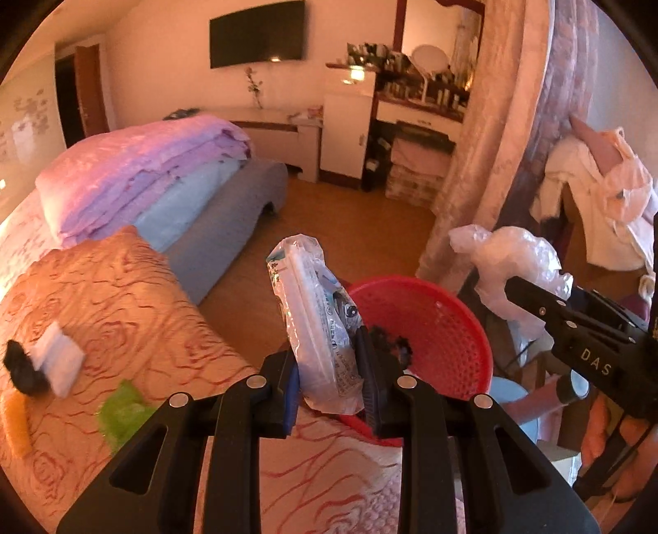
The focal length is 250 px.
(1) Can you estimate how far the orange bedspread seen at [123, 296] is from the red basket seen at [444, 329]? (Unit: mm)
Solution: 395 mm
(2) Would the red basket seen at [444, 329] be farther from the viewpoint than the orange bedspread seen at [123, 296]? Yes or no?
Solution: Yes
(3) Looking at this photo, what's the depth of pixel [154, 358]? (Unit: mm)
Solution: 169 mm
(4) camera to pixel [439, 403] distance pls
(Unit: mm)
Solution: 65 mm
